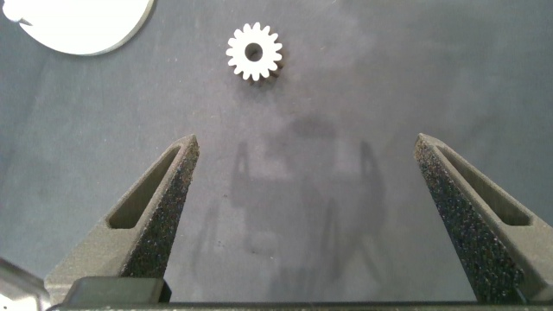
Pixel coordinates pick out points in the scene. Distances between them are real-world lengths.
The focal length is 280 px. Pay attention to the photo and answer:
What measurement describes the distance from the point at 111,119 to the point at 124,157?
0.120 ft

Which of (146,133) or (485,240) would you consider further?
(146,133)

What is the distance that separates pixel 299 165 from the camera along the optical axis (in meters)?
0.244

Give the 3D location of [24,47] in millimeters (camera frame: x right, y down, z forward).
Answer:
(-231, -99, 253)

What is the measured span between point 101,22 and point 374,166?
26.3cm

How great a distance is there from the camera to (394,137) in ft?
0.770

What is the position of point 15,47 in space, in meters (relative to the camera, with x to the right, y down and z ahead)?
(-0.240, -0.099, 0.254)

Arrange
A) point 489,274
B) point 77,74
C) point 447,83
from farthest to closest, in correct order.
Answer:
point 77,74
point 447,83
point 489,274

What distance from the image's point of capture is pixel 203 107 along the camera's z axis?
246 mm

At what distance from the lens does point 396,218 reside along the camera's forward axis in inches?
9.54

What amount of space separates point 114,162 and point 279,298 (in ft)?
0.649

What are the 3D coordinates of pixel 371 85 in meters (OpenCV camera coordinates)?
(0.075, -0.059, 0.232)

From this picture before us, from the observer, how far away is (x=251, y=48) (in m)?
0.222

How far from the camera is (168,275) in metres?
0.266

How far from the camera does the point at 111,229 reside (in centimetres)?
7.6

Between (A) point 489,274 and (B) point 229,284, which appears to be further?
(B) point 229,284

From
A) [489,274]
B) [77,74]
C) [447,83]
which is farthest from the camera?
[77,74]

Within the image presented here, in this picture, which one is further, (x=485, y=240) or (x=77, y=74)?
(x=77, y=74)

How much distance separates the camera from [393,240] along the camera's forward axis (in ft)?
0.802

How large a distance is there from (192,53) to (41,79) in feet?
0.476

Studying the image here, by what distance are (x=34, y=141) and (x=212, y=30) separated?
7.82 inches

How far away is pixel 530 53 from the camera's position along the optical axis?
0.720 feet

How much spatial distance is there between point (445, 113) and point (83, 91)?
31.6cm
